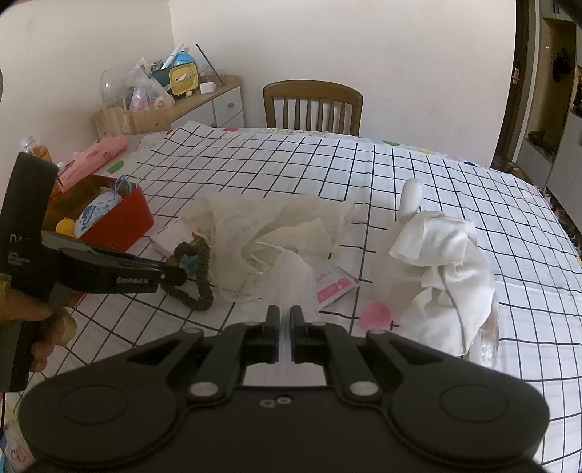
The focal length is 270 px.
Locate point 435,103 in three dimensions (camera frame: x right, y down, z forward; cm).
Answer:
(68.8, -66.8, 97.5)

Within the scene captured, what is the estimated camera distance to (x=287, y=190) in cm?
41.8

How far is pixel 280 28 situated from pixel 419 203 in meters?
1.180

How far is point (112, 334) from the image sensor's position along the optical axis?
23.8cm

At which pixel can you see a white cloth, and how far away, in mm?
(443, 254), 174 mm

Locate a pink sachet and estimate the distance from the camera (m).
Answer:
(333, 284), 0.267 m

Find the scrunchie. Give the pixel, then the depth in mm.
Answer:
(201, 270), 259 mm

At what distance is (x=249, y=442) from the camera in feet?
0.134

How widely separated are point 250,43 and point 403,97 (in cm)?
74.7

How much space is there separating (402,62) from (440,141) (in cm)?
42.9

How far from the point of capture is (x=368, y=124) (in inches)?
45.33

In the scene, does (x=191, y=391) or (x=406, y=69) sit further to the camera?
(x=406, y=69)

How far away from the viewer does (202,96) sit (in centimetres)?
91.4

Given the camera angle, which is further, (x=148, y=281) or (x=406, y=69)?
(x=406, y=69)

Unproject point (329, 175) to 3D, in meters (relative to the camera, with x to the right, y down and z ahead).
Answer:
(0.073, -0.124, 0.448)

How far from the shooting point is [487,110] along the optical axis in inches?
35.24

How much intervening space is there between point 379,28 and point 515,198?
93.8cm

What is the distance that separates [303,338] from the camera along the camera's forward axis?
3.73 inches

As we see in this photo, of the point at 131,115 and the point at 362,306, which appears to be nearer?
the point at 362,306

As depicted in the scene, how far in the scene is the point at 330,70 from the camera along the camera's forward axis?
101.7 cm
